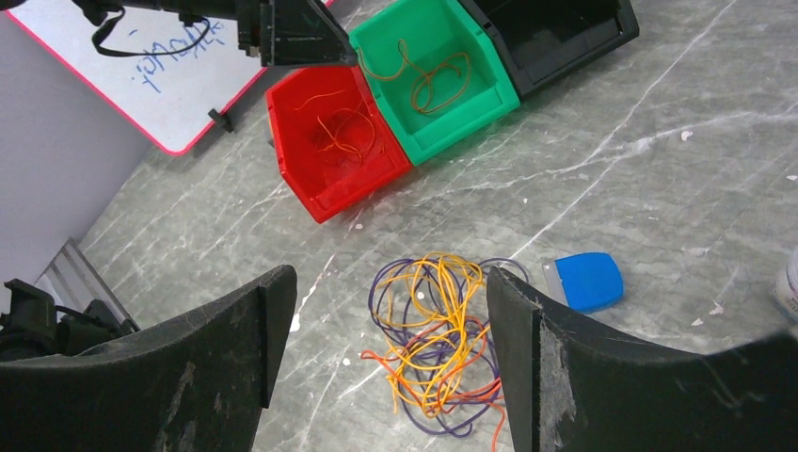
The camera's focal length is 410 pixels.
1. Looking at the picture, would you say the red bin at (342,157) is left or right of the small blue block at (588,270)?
left
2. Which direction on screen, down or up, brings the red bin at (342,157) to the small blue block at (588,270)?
down
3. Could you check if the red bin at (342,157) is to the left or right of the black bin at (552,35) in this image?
left
